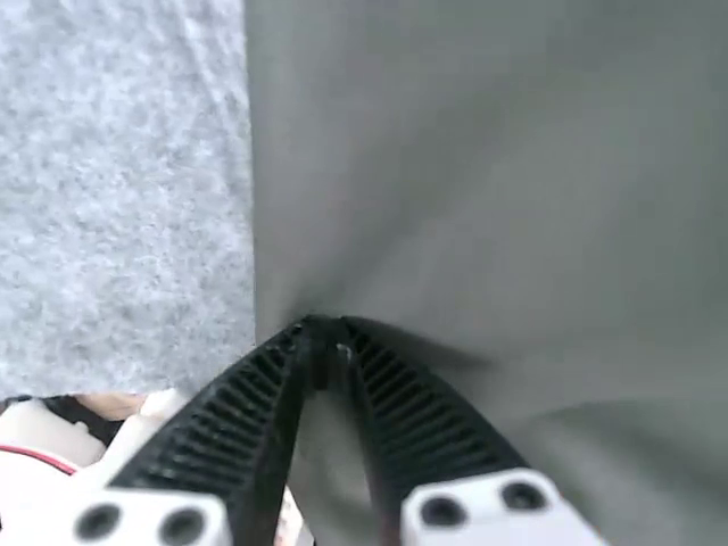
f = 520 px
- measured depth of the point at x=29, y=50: 11.2 centimeters
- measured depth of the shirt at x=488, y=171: 10.8 centimeters
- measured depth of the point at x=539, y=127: 10.3 centimeters
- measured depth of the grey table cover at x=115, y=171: 12.5 centimeters
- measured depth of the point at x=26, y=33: 11.1 centimeters
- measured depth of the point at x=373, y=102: 10.4 centimeters
